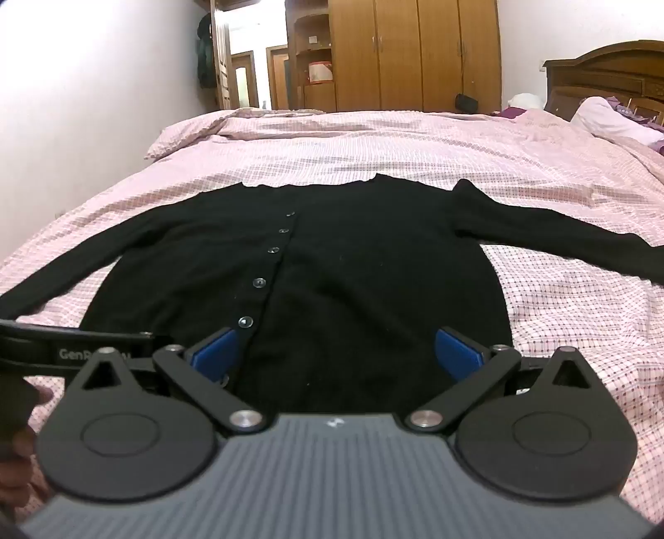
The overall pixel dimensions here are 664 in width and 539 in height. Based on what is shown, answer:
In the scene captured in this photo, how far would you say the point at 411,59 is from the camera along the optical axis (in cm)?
242.3

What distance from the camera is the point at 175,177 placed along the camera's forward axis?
0.69 meters

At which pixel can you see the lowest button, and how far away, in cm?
(245, 321), 22.9 cm

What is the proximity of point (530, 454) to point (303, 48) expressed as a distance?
361.7cm

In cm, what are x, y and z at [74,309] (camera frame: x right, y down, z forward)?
(-30.2, 6.0, 25.6)

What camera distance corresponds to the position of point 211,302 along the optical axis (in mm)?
251

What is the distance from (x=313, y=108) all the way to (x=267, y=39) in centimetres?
123.9

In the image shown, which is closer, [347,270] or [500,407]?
[500,407]

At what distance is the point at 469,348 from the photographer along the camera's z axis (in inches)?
3.91

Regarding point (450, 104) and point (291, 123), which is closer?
point (291, 123)

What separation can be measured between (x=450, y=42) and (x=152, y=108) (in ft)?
9.13

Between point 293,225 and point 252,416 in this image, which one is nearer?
point 252,416

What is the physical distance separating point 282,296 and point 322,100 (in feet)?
9.91

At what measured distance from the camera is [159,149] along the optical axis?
105.4 cm

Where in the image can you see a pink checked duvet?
(374, 141)

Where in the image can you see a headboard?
(602, 75)

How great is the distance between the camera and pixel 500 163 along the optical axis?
0.60m

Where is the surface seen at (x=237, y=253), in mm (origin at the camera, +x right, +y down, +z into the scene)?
(-107, -5, 322)

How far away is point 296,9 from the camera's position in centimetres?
249.0

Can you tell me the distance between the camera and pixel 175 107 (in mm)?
2363
